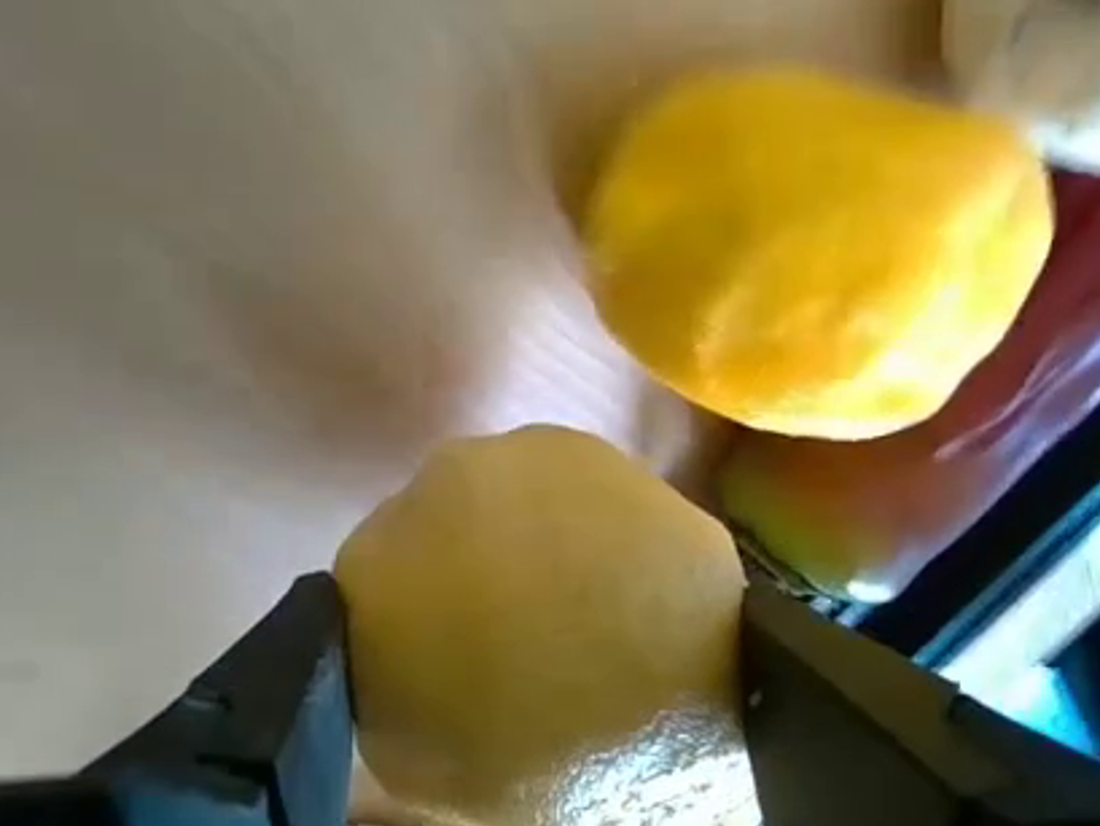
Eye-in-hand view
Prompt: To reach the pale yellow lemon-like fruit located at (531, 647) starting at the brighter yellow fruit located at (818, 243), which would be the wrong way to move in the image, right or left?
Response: right

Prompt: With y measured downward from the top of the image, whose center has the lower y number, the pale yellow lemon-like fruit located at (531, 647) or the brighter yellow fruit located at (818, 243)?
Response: the brighter yellow fruit

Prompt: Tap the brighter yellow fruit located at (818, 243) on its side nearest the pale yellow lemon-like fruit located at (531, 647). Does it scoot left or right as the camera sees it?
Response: right

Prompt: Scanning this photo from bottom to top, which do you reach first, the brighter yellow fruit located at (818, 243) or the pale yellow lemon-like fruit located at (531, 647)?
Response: the pale yellow lemon-like fruit

